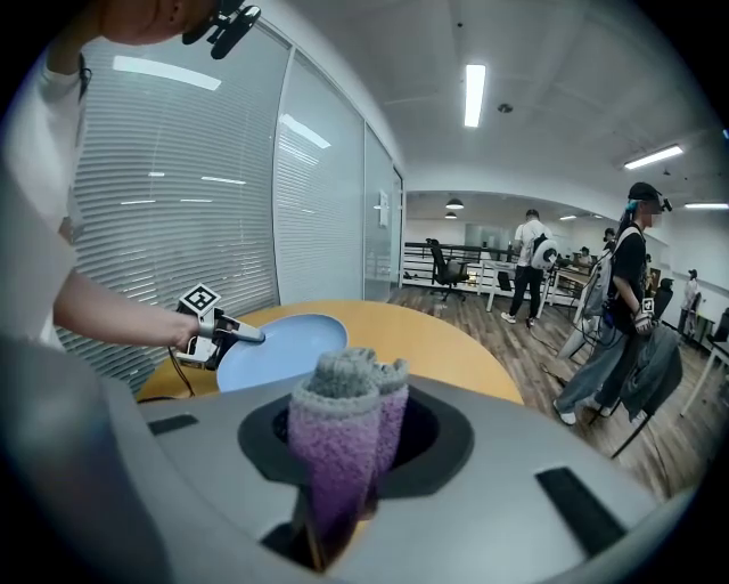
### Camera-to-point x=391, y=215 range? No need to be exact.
about 267 centimetres

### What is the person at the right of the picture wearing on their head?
The person is wearing a dark cap.

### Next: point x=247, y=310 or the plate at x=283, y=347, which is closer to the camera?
the plate at x=283, y=347

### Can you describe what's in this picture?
A wide-angle view of an office-like room shows a fuzzy purple and grey item close to the camera, an arm with a gripper device over a round table, and several people in the background.

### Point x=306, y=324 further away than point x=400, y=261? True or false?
false

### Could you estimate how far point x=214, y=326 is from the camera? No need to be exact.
about 27 centimetres

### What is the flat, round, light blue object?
A plate

